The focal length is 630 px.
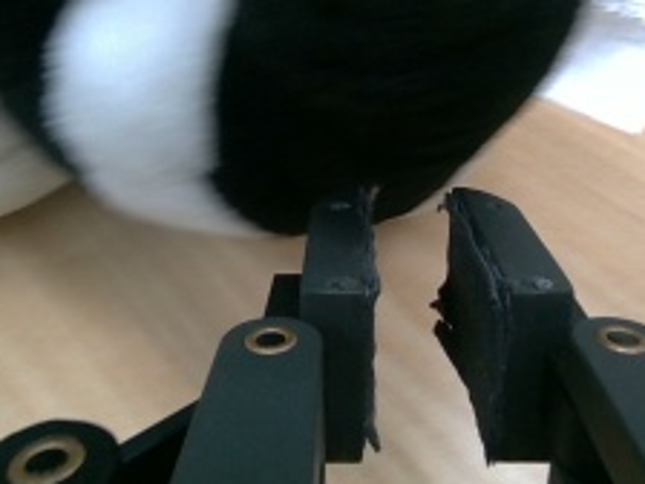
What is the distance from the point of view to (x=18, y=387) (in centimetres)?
16.7

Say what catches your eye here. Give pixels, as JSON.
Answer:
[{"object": "white label", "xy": [614, 61]}]

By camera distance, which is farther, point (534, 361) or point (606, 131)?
point (606, 131)

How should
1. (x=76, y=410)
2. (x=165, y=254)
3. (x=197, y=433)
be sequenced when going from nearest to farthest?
(x=197, y=433), (x=76, y=410), (x=165, y=254)

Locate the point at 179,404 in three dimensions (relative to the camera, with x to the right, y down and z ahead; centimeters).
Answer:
(-3.5, 4.0, 16.1)

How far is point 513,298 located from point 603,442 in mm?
19

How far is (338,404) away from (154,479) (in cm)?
2.3

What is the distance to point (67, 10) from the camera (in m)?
0.123

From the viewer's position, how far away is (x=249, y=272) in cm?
17.8

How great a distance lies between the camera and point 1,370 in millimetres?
170

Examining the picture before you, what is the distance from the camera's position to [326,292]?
76mm

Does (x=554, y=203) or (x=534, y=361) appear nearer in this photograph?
(x=534, y=361)

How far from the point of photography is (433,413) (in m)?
0.154

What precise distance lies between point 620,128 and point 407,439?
118mm

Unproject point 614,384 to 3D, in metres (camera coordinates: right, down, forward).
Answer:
(0.030, 0.015, 0.063)

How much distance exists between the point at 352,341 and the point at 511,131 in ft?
0.454

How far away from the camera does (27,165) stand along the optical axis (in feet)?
0.537

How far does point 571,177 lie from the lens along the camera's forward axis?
184 mm
